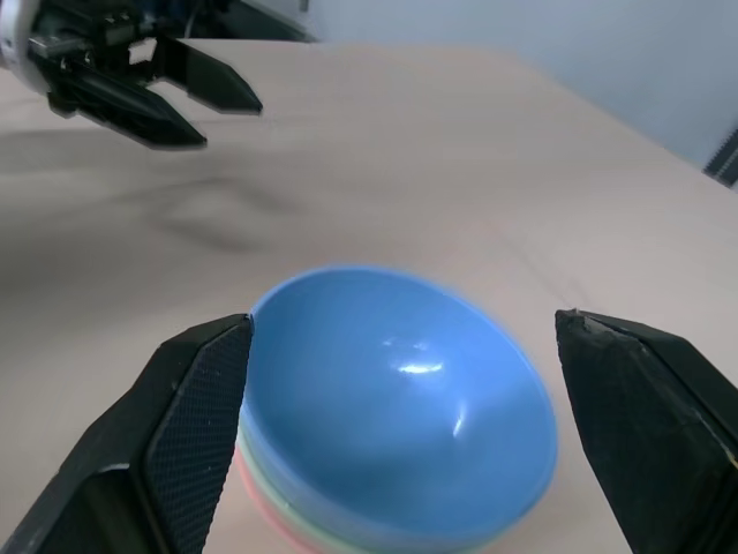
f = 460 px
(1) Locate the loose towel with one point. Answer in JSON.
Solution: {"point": null}
(2) Checking: how far is the point at [635, 525] from my camera right now? Give it in cm. Answer in JSON.
Solution: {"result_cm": 7.3}
(3) What distance separates the point at [487, 254] from the camera? Give it in cm. Answer in JSON.
Solution: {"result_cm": 38.5}
